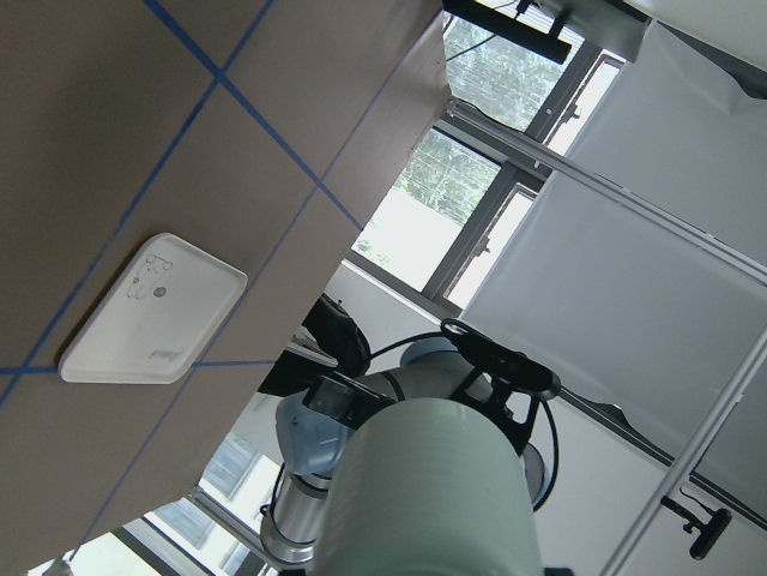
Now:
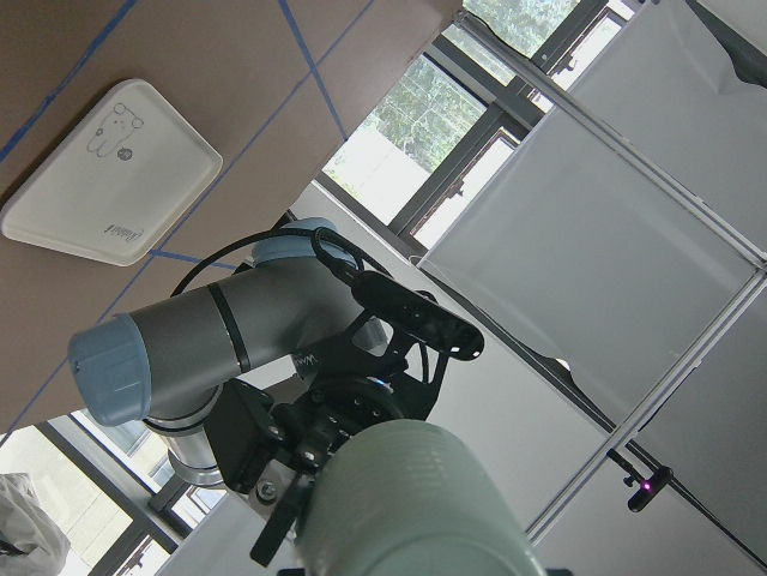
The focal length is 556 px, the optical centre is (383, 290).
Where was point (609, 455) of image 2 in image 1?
[663, 503]
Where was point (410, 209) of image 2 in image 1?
[441, 271]
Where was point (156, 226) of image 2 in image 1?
[195, 343]
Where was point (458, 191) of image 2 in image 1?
[485, 248]
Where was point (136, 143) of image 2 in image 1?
[168, 281]
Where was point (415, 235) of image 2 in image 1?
[448, 297]
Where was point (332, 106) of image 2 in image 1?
[343, 206]
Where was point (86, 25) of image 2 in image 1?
[116, 204]
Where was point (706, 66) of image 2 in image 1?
[710, 94]
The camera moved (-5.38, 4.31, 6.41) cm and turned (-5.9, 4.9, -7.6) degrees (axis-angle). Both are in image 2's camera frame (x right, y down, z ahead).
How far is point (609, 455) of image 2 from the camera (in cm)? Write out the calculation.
Match in image 1: (663, 503)
Lens distortion: small
With the camera's turn undone = (663, 503) rotated by (5.9, -4.9, 7.6) degrees = (573, 463)
Shift in x = 573 - 609 = -36 px
Pixels from centre = 573 - 383 = 190 px
Depth = (focal length * move right - pixels from centre * move ahead) / shift = (556 * (-5.38) - 190 * 6.41) / (-36) = (-2991.28 - 1217.9) / (-36) = -4209.18 / (-36) = 116.9 cm
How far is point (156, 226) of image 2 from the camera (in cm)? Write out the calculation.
Match in image 1: (195, 343)
Lens distortion: small
With the camera's turn undone = (195, 343) rotated by (5.9, -4.9, 7.6) degrees = (139, 257)
Shift in y = 257 - 226 = 31 px
Pixels from centre = 257 - 290 = -33 px
Depth = (focal length * move down - pixels from centre * move ahead) / shift = (556 * 4.31 - (-33) * 6.41) / 31 = (2396.36 - (-211.53)) / 31 = 2607.89 / 31 = 84.1 cm
